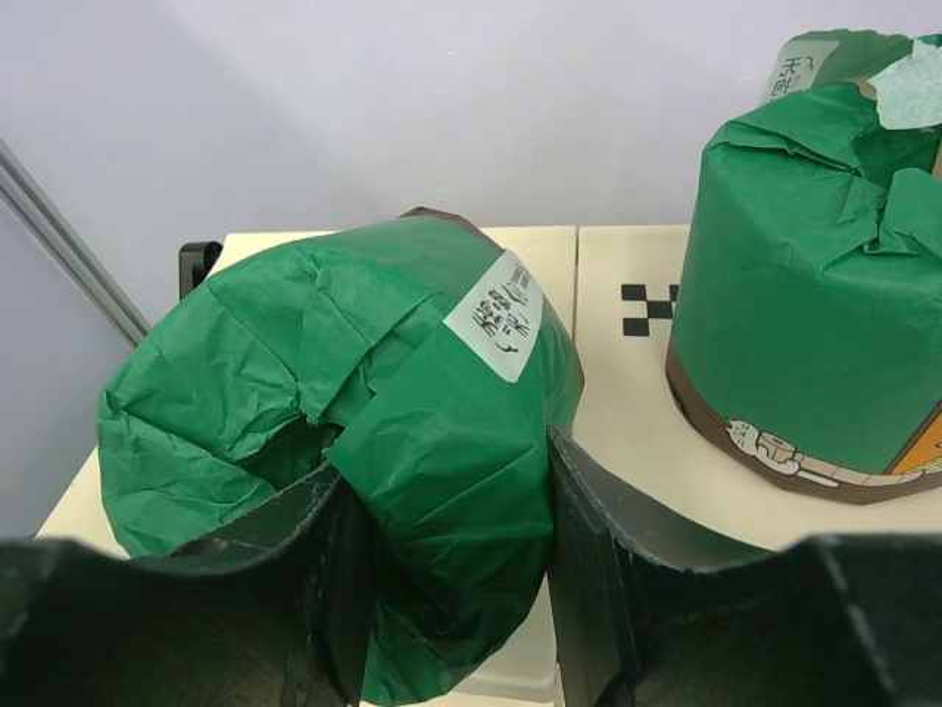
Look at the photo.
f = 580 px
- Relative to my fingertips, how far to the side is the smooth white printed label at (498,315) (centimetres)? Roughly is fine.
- Right: 1 cm
